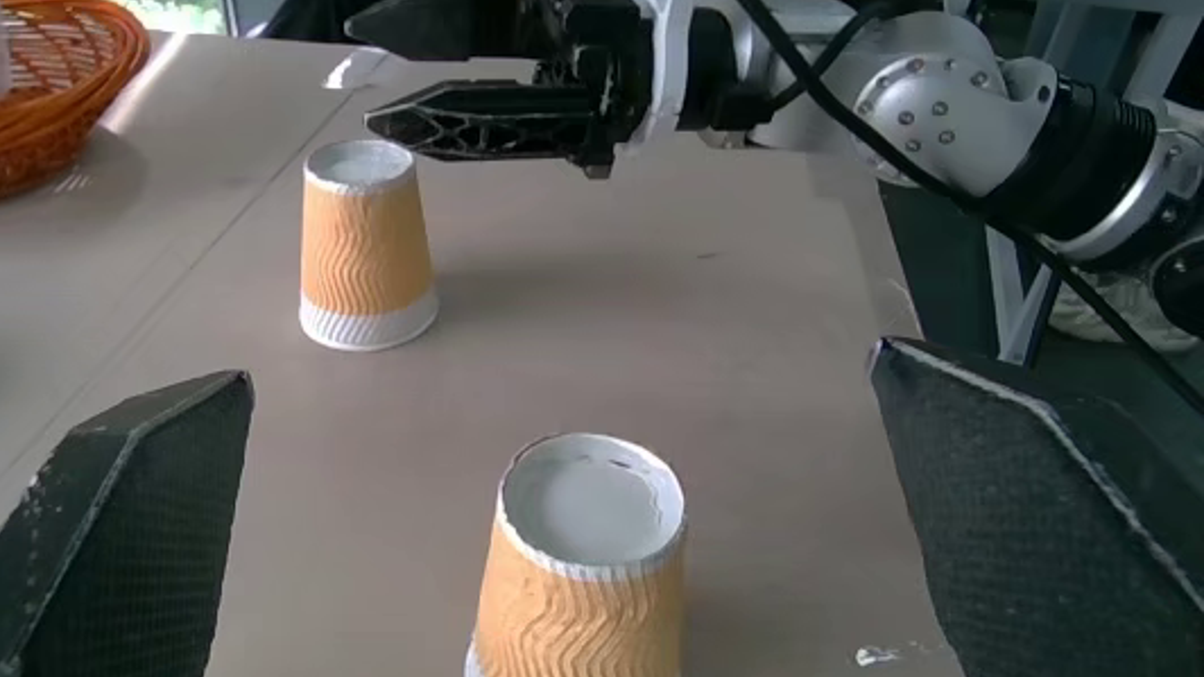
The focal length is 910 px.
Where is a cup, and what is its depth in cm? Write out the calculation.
Position in the image: (573, 664)
Edge pixels: (480, 604), (682, 610)
Size in the image = √((682 - 480)² + (610 - 604)²) = 202 px
Physical size ≈ 5.6 cm
Depth = focal length · physical size / size in the image = 910 · 5.6 / 202 = 25.2 cm
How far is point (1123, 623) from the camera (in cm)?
6.2
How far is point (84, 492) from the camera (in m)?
0.07
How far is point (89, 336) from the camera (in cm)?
43.5
